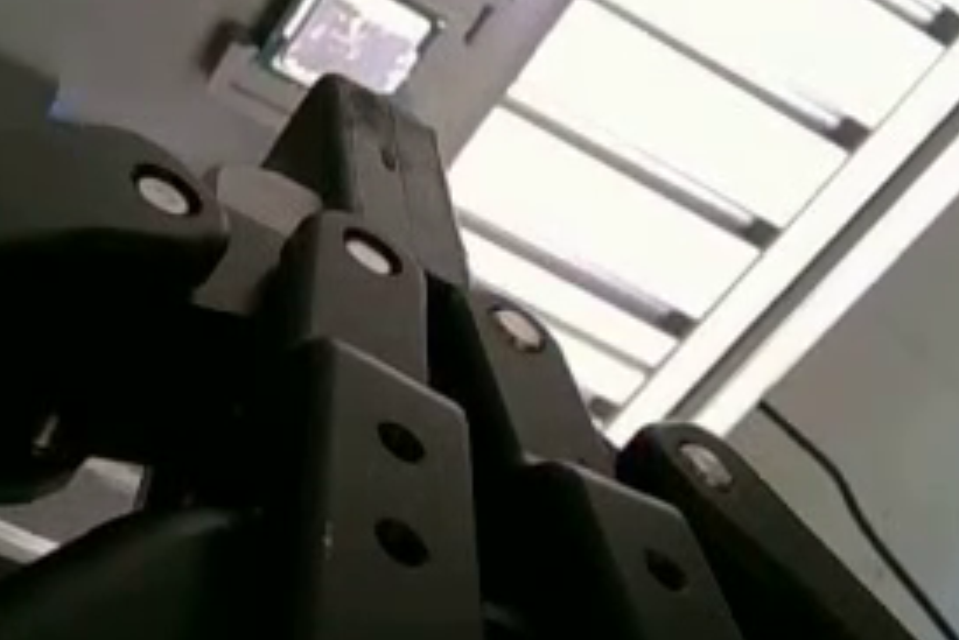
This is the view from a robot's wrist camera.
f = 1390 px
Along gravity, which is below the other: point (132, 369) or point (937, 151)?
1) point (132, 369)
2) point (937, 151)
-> 2) point (937, 151)
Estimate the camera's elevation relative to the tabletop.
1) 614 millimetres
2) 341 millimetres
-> 2) 341 millimetres
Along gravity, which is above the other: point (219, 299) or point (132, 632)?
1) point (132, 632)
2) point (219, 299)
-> 1) point (132, 632)
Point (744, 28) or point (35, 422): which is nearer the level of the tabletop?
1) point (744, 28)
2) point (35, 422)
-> 1) point (744, 28)
